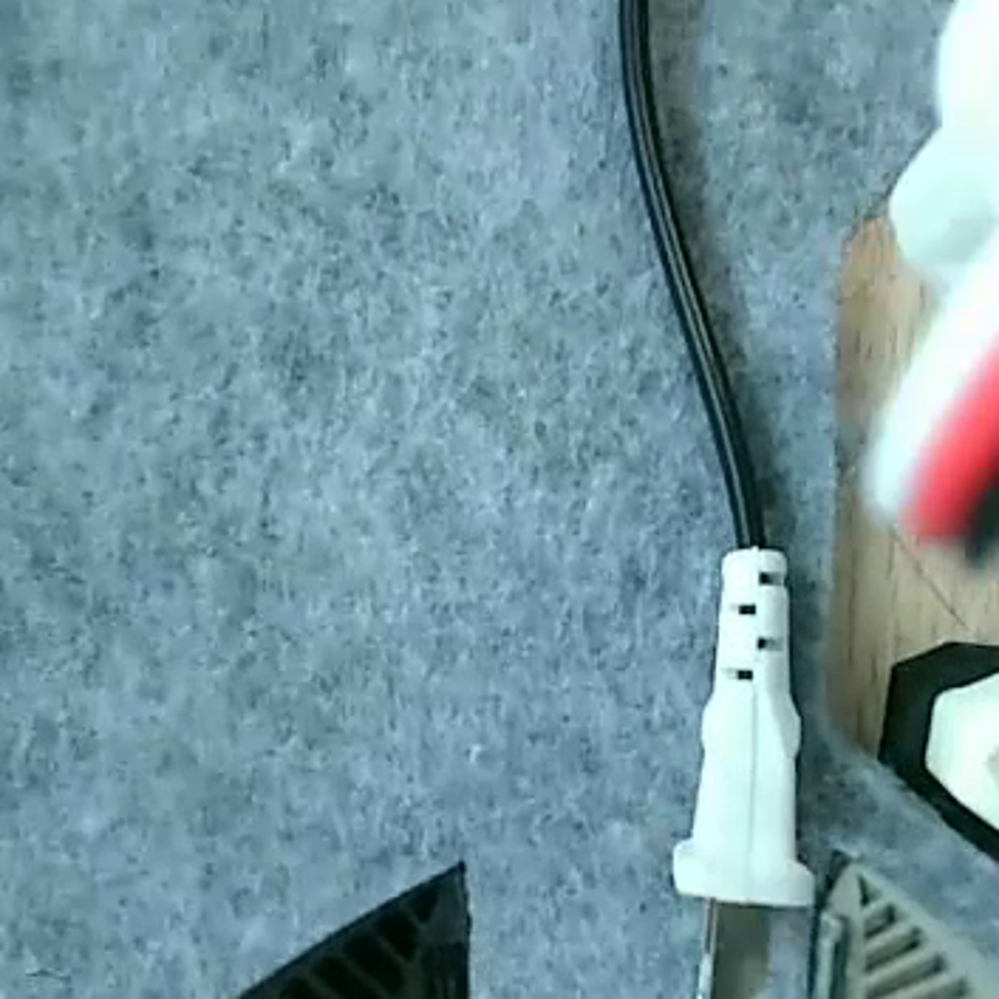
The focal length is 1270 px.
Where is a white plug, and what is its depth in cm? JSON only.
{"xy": [740, 861], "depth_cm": 13.6}
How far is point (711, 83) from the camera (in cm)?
13.8
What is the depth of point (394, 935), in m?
0.12
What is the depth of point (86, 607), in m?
0.16
